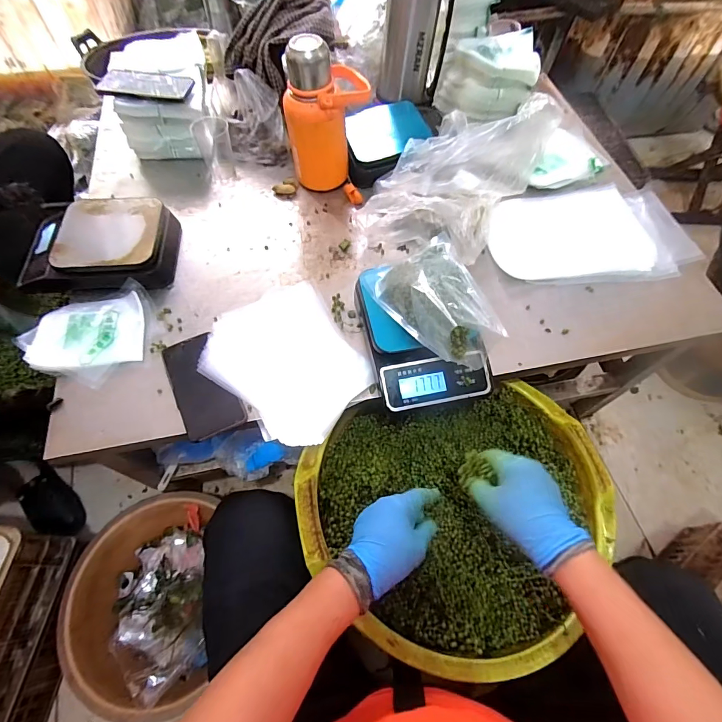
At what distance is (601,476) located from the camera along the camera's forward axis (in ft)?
1.81

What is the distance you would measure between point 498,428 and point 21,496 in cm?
100.0

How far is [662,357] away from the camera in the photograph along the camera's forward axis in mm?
803

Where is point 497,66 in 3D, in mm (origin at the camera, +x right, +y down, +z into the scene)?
(256, -552, 748)

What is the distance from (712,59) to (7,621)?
2.33 meters

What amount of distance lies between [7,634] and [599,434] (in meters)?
1.24

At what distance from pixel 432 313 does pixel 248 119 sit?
0.59 meters

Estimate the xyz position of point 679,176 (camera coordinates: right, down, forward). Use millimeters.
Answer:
(1084, -627, 1361)

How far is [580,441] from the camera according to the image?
0.58 meters

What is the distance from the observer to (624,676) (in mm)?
317

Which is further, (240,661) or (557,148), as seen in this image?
(557,148)

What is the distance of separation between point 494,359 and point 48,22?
5.706ft

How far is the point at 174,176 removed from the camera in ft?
2.53

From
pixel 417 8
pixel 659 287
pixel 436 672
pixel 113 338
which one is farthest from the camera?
pixel 417 8

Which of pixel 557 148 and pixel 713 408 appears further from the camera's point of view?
pixel 713 408

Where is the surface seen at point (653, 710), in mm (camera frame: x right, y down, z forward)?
(219, 261, 299)

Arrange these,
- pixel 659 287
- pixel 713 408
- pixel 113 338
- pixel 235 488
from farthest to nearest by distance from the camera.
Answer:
pixel 713 408, pixel 235 488, pixel 659 287, pixel 113 338

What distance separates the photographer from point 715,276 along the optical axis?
33.15 inches

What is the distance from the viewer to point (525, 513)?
0.40 metres

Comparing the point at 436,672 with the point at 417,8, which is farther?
the point at 417,8

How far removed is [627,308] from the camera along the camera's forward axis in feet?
2.06

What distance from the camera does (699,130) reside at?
157.6 centimetres

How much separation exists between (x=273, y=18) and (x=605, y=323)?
784mm
